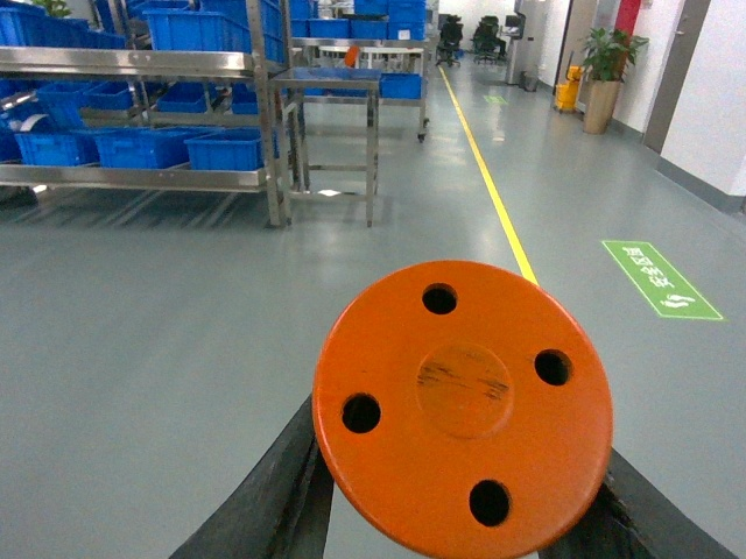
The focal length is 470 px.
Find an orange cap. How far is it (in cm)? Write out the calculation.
Position in the image: (463, 402)
Endpoints: (314, 409), (611, 409)
Size in the image = 611 - 314 = 297 px
Actual size: about 4.5 cm
Distance from the camera = focal length * actual size / size in the image = 470 * 4.5 / 297 = 7.1 cm
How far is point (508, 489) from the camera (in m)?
0.06
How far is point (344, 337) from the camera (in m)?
0.07
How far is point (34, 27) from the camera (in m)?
2.11
